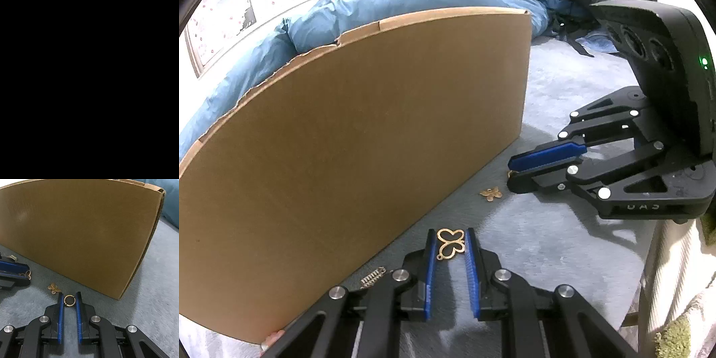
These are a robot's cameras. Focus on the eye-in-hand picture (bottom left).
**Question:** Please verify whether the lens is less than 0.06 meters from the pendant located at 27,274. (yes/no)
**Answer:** No

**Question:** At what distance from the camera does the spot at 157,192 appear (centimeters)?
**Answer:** 4.4

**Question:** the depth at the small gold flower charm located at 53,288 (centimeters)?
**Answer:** 12.7

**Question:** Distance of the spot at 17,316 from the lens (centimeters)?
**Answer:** 9.7

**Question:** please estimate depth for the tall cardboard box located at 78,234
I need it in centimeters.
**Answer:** 8.7

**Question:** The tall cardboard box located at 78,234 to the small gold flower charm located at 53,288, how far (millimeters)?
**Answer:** 71

